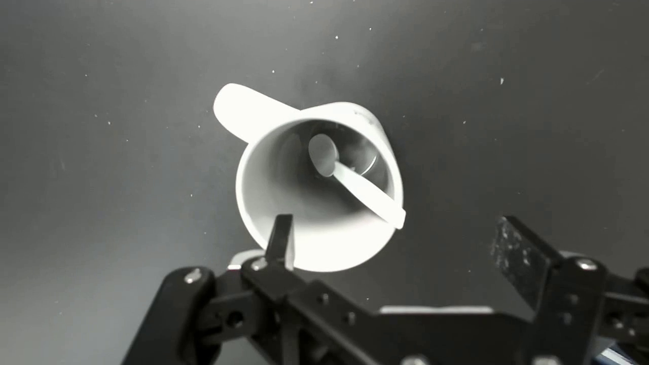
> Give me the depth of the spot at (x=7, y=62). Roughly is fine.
330 mm.
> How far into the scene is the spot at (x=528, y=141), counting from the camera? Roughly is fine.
289 mm.
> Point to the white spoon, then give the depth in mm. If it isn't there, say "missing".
(x=362, y=191), 210 mm
